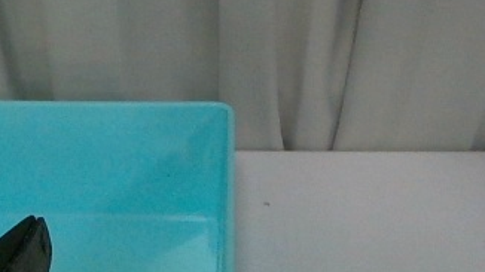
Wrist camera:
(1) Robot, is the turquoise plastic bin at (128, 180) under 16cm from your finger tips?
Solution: Nope.
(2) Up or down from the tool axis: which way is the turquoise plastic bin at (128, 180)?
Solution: Down.
